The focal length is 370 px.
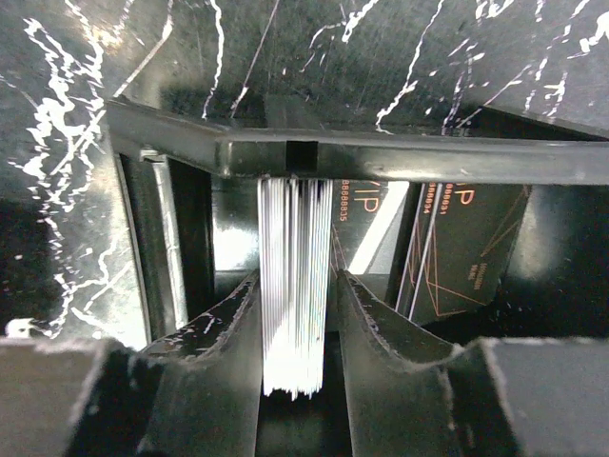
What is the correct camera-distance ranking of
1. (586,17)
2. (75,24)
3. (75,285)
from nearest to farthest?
(75,24) < (586,17) < (75,285)

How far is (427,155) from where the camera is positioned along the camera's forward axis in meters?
0.08

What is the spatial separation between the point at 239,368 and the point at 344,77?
4.56 inches

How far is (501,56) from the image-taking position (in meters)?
0.15

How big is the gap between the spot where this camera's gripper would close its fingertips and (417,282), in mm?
67

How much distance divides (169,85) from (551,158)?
5.05 inches

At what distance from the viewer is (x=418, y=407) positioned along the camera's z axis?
5.4cm

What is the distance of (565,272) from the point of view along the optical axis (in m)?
0.15

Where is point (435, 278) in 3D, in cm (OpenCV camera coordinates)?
(6.3, 2.3, 18.6)

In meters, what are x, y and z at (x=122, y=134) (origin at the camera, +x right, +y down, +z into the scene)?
(-0.052, -0.027, 0.103)

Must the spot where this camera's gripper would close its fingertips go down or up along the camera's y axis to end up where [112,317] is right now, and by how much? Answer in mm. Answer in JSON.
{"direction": "down", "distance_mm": 23}

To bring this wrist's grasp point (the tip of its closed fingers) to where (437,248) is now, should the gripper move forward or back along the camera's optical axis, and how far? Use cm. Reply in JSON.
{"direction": "forward", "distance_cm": 2.9}

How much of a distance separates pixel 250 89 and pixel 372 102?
0.163 feet

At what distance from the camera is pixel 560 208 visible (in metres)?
0.15

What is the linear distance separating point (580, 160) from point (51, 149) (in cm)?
17.6

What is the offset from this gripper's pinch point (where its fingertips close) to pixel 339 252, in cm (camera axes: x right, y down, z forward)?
(1.6, -1.0, 2.7)

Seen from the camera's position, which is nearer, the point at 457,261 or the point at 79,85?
the point at 79,85

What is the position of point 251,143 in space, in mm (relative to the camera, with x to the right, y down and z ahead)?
(-11, -18, 75)

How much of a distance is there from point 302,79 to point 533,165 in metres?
0.09

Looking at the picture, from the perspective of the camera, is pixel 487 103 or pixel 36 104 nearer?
pixel 36 104

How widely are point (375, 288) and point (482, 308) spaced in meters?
0.06

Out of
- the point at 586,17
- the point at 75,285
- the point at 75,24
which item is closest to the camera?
the point at 75,24

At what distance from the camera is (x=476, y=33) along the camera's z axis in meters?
0.15

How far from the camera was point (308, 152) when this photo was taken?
0.08 m

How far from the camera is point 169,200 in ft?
0.37

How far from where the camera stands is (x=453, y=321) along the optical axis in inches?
7.69

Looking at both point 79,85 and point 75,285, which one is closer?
point 79,85
